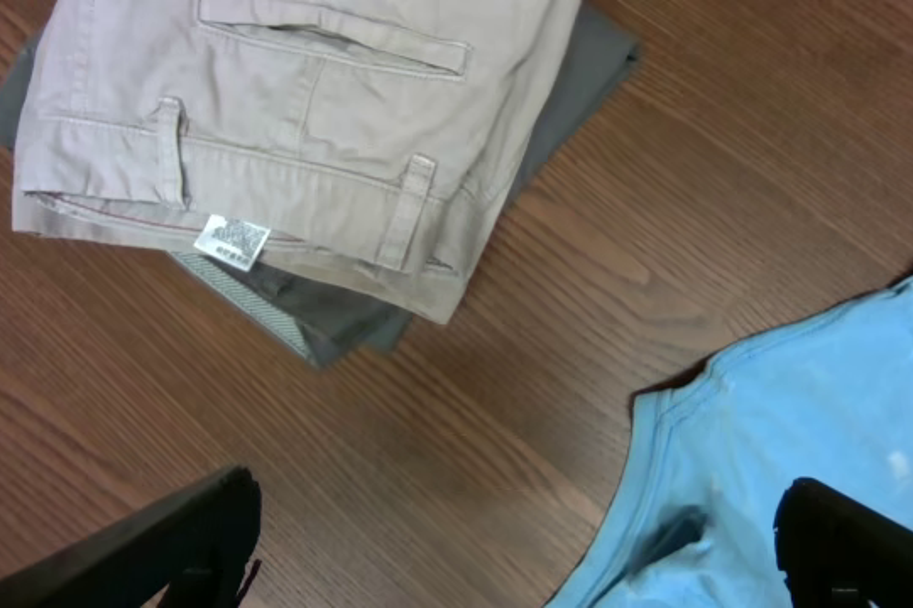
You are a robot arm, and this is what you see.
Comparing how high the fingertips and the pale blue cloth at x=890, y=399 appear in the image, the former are lower.
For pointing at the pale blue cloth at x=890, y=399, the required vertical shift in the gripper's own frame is down.
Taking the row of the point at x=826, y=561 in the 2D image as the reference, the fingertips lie above it.
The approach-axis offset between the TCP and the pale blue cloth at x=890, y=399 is 0.183 metres.
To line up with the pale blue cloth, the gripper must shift right.
